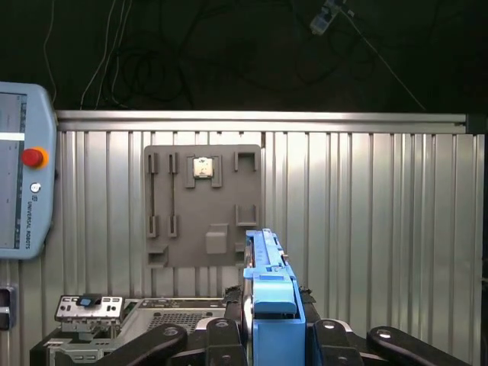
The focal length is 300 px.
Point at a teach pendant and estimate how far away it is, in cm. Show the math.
Pixel: (23, 191)
Endpoints: (28, 84), (28, 259)
Span in the image = 259 - 84 = 175 px
Physical span ≈ 29.4 cm
Distance from the camera = focal length * physical span / span in the image = 300 * 29.4 / 175 = 50.4 cm
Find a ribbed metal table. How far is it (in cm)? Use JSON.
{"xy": [366, 229], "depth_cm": 55.8}
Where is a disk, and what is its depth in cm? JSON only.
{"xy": [267, 267], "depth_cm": 15.6}
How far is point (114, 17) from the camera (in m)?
1.35
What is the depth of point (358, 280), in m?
0.56
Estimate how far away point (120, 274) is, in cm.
54.5
